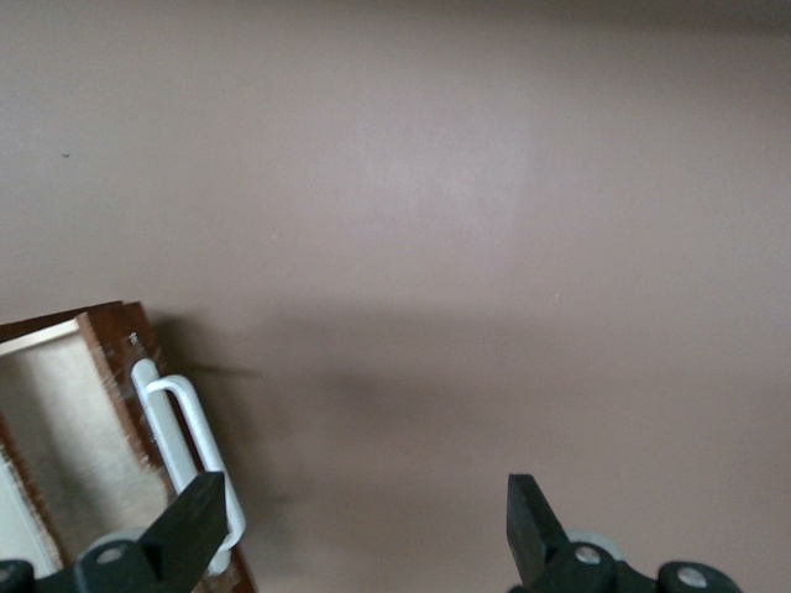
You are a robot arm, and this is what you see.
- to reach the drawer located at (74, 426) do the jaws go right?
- no
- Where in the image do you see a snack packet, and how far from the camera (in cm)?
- not in the image
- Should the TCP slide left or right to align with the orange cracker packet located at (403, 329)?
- not visible
